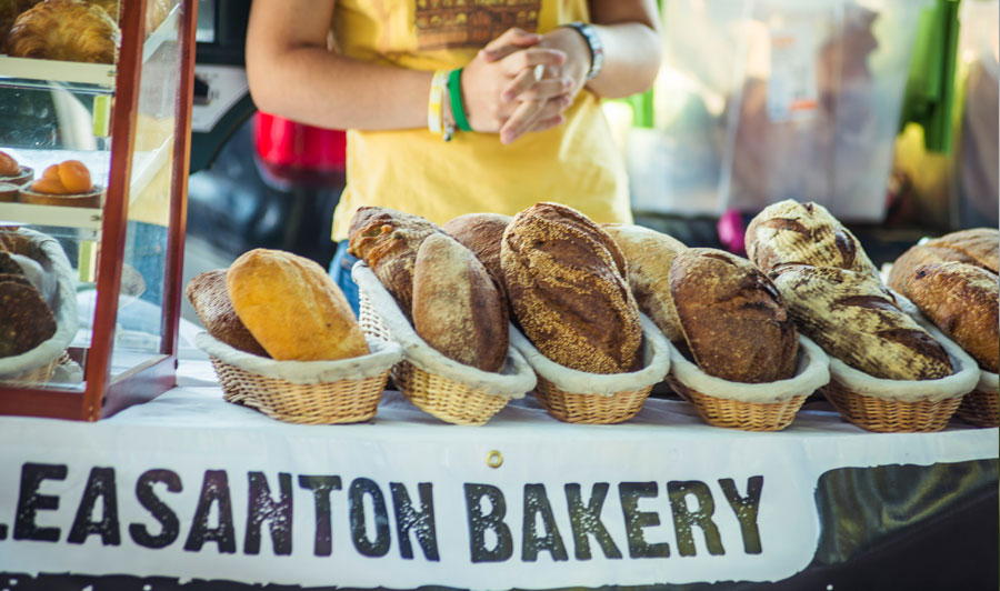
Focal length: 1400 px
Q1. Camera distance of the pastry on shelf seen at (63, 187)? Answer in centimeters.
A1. 163.0 centimeters.

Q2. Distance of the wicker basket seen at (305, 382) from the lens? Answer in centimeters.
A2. 163.5 centimeters.

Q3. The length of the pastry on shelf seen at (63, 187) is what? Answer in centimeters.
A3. 9.3 centimeters.

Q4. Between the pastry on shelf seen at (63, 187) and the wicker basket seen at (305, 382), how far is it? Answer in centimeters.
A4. 36.0 centimeters.

